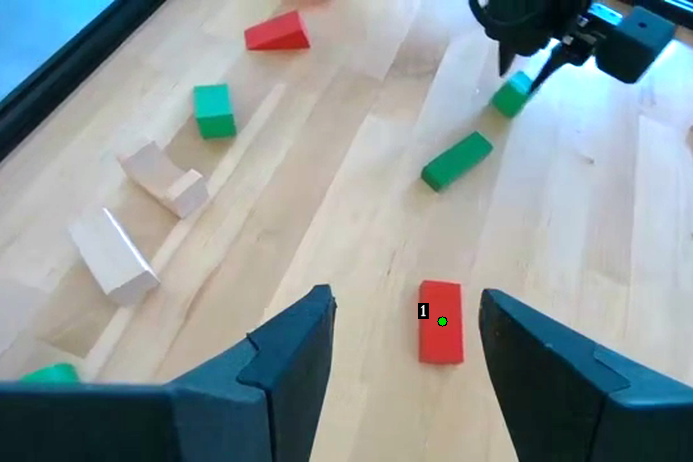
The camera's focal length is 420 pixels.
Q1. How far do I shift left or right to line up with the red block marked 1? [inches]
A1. Right 1.7 inches.

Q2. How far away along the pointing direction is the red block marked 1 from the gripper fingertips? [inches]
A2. 7.1 inches.

